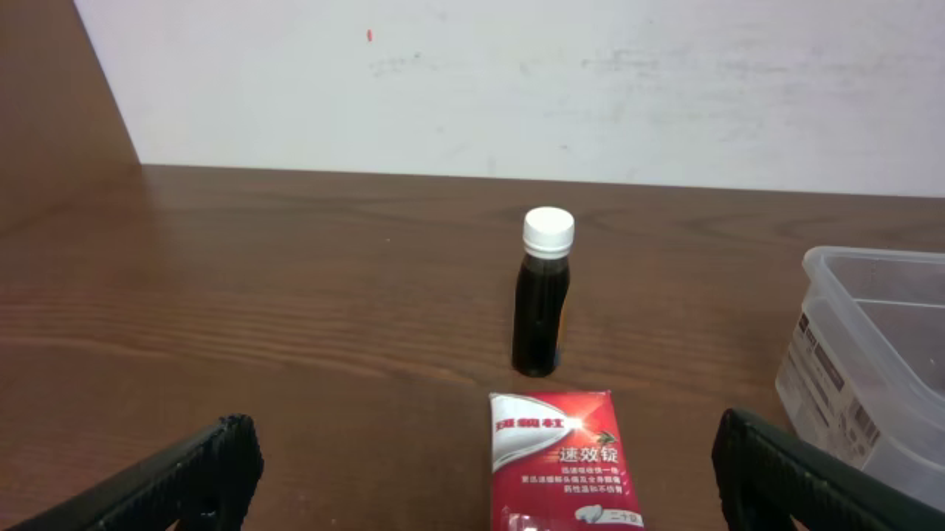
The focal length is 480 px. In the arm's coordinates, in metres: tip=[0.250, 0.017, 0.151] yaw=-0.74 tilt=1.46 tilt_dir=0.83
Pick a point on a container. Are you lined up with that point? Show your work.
Container: pixel (861, 375)
Where the gripper would land if lowered straight down: below the image
Offset right in the image ≈ 0.187 m
Offset up in the image ≈ 0.103 m
Image right, in the arm's axes = (cos(yaw), sin(yaw)) = (cos(-0.74), sin(-0.74)) = (0.738, -0.674)
Image up, in the arm's axes = (-sin(yaw), cos(yaw)) = (0.674, 0.738)
Move = offset right × image right + offset up × image up = 0.187 × (0.738, -0.674) + 0.103 × (0.674, 0.738) = (0.207, -0.050) m
Goal = tip + move = (0.250, 0.017) + (0.207, -0.050) = (0.457, -0.033) m
Length of the move = √(0.207² + (-0.050)²) = 0.213 m
Lined up (within 0.02 m)? 0.213 ≥ 0.02, so no
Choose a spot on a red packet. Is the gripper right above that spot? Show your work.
Red packet: pixel (563, 484)
Where the gripper would land if lowered straight down: below the image
Offset right in the image ≈ 0.044 m
Offset up in the image ≈ 0.072 m
Image right, in the arm's axes = (cos(yaw), sin(yaw)) = (cos(-0.74), sin(-0.74)) = (0.738, -0.674)
Image up, in the arm's axes = (-sin(yaw), cos(yaw)) = (0.674, 0.738)
Move = offset right × image right + offset up × image up = 0.044 × (0.738, -0.674) + 0.072 × (0.674, 0.738) = (0.081, 0.023) m
Goal = tip + move = (0.250, 0.017) + (0.081, 0.023) = (0.331, 0.040) m
Length of the move = √(0.081² + 0.023²) = 0.084 m
Lined up (within 0.02 m)? 0.084 ≥ 0.02, so no
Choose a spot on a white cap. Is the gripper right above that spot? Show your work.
White cap: pixel (550, 221)
Where the gripper would land if lowered straight down: below the image
Offset right in the image ≈ 0.044 m
Offset up in the image ≈ 0.189 m
Image right, in the arm's axes = (cos(yaw), sin(yaw)) = (cos(-0.74), sin(-0.74)) = (0.738, -0.674)
Image up, in the arm's axes = (-sin(yaw), cos(yaw)) = (0.674, 0.738)
Move = offset right × image right + offset up × image up = 0.044 × (0.738, -0.674) + 0.189 × (0.674, 0.738) = (0.160, 0.110) m
Goal = tip + move = (0.250, 0.017) + (0.160, 0.110) = (0.410, 0.127) m
Length of the move = √(0.160² + 0.110²) = 0.194 m
Lined up (within 0.02 m)? 0.194 ≥ 0.02, so no
